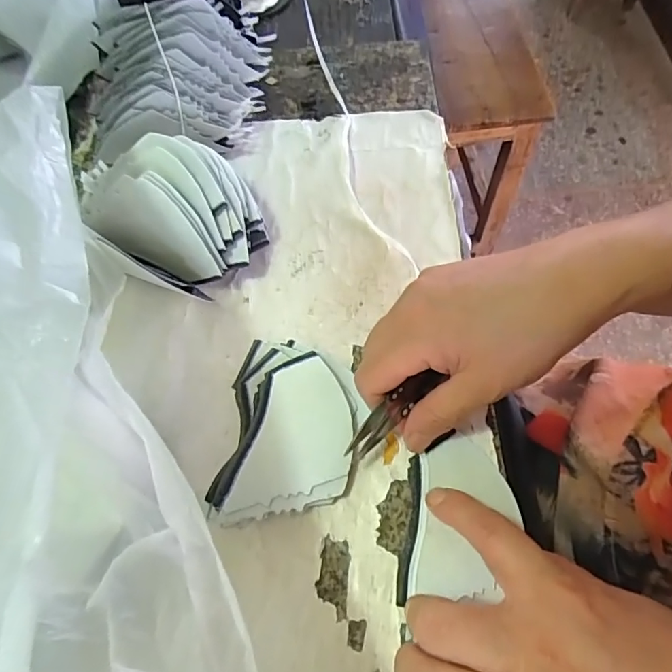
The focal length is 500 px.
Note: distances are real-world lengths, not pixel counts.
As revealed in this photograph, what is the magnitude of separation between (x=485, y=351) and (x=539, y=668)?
125 millimetres

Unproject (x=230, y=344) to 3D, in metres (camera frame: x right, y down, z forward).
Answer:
(-0.068, 0.005, 0.321)

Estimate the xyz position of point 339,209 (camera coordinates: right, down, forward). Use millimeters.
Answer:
(2, -93, 368)

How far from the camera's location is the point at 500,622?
0.643 feet

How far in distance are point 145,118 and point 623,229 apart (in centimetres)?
29.8

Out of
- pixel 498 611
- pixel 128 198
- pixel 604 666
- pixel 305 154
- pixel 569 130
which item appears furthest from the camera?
pixel 569 130

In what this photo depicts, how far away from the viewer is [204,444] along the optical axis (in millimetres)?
292

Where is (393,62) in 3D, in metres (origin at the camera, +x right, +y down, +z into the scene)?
(0.050, -0.239, 0.437)

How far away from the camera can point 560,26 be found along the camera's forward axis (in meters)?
1.58

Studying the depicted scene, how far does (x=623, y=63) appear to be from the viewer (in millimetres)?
1500

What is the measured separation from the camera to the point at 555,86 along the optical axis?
1.50 meters

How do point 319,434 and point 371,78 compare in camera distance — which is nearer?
point 319,434

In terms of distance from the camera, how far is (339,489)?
0.27 m

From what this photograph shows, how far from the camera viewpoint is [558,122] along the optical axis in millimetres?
1414

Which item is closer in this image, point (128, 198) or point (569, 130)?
point (128, 198)

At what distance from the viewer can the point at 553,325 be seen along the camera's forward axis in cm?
22.6

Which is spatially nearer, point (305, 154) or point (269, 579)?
point (269, 579)

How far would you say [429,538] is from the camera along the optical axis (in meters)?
0.26

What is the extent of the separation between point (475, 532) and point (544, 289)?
11.7 cm

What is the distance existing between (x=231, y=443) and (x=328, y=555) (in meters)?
0.08

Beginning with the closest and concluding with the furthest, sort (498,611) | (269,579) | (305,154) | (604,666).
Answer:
(604,666) → (498,611) → (269,579) → (305,154)

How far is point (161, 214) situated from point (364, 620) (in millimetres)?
255

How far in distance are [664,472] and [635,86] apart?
1.54m
